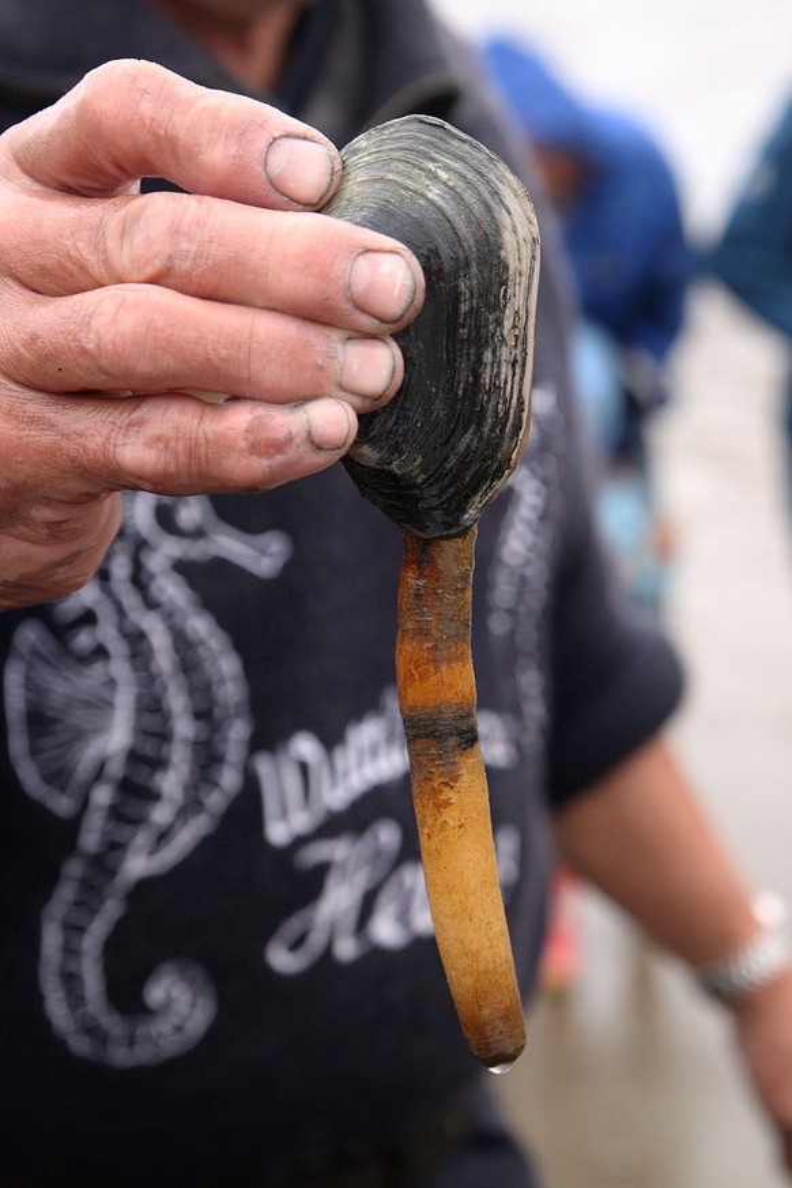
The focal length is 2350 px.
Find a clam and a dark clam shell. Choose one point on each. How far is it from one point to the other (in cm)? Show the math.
Clam: at (448, 504), depth: about 53.8 cm
Dark clam shell: at (452, 324), depth: about 53.0 cm
Gap across the image: about 4.0 cm
Depth gap = 53.8 - 53.0 = 0.8 cm
Total distance = sqrt(gap across the image^2 + depth gap^2) = sqrt(4.0^2 + 0.8^2) = 4.1 cm
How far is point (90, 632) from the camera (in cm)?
67.5
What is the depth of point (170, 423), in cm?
52.7
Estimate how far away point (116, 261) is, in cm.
52.5
